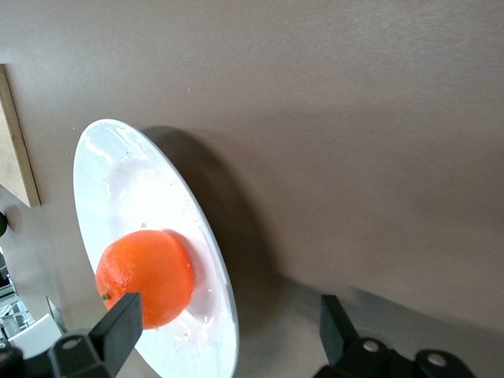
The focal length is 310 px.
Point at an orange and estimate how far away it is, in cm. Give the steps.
Pixel: (146, 263)
Edge pixels: (124, 236), (167, 322)
Apparent span = sqrt((167 - 124)^2 + (322 - 236)^2) = 96 px
Real span ≈ 7.0 cm
Depth = focal length * real span / apparent span = 310 * 7.0 / 96 = 22.6 cm
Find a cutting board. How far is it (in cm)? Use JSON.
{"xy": [16, 175], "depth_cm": 51.5}
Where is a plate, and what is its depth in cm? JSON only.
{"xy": [130, 189], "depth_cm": 25.7}
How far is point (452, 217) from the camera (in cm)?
11.6
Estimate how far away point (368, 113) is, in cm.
12.6
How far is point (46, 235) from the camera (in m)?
0.557
